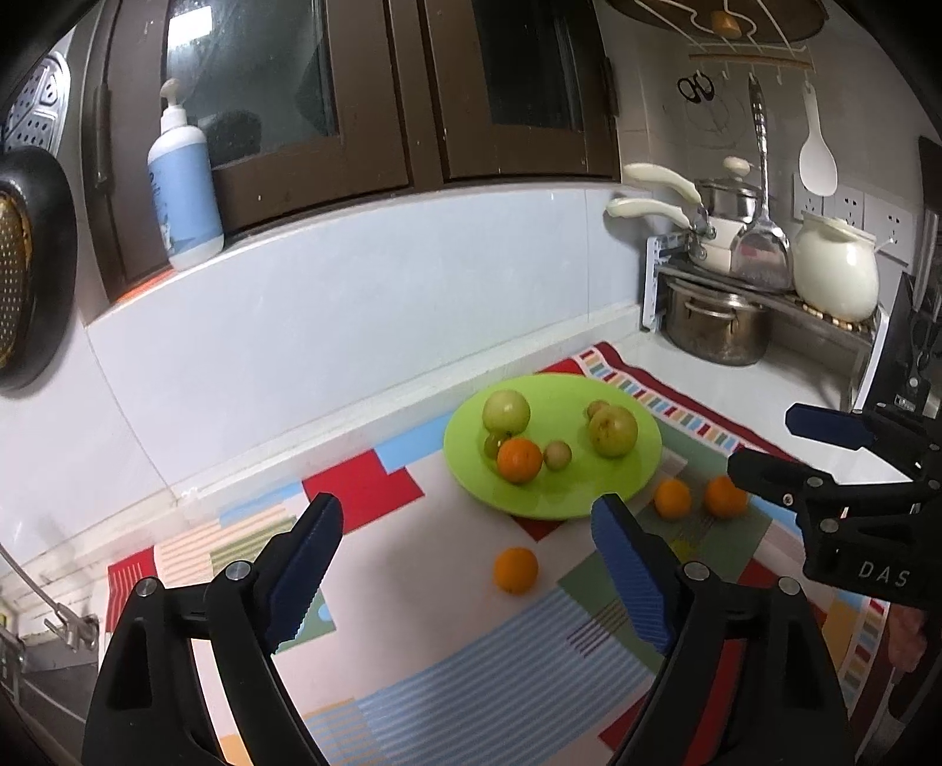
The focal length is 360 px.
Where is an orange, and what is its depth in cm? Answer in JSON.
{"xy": [518, 458], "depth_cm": 30.6}
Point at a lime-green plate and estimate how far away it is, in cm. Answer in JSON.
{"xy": [567, 493], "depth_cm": 29.9}
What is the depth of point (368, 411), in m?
0.376
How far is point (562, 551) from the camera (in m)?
0.260
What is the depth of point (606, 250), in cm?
47.7
